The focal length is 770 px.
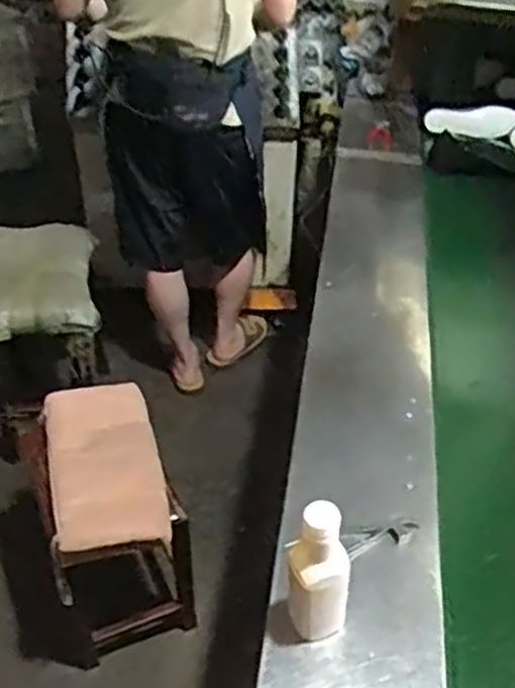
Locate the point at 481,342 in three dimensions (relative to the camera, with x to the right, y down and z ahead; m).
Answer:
(0.583, -0.003, 1.958)

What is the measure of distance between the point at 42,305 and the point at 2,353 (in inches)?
9.93

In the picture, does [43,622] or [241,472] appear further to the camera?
[241,472]

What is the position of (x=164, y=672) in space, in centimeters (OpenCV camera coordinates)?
(-19.5, 68.7, 158.1)

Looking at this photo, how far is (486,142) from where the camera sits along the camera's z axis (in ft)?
7.34

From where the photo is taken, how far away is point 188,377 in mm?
2420

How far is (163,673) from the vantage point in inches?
62.24

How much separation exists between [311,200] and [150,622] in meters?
1.63

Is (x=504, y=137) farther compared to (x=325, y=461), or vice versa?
(x=504, y=137)

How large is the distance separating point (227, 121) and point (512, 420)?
1006mm

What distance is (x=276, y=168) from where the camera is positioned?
265.2 centimetres

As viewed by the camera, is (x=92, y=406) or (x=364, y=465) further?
(x=92, y=406)

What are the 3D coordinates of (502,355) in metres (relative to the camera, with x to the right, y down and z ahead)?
(0.628, 0.028, 1.921)

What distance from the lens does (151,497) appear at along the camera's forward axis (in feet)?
4.90

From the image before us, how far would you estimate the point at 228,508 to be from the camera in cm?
194.1

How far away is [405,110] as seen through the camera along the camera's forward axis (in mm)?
2275

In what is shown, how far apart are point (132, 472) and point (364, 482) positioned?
0.58m

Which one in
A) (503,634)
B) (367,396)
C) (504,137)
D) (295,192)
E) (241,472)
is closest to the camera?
(503,634)

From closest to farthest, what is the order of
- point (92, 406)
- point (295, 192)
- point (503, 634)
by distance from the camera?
1. point (503, 634)
2. point (92, 406)
3. point (295, 192)

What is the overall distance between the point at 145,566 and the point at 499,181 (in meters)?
1.40

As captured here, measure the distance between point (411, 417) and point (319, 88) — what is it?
5.379 ft

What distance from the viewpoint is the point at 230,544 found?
1.92 meters

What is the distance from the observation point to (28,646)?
5.460ft
